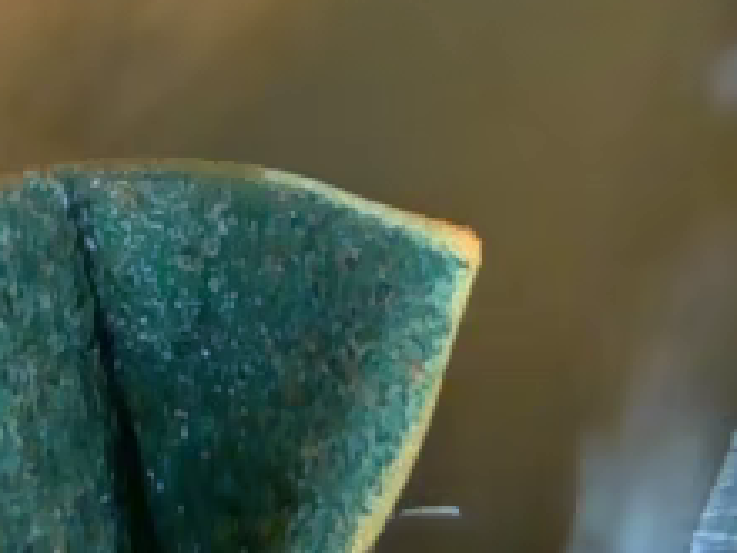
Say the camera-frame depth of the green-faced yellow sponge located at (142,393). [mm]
Roughly 76 millimeters
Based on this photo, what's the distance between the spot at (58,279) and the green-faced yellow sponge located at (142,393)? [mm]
Roughly 10 millimeters
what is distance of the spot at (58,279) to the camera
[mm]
Roughly 76 millimeters
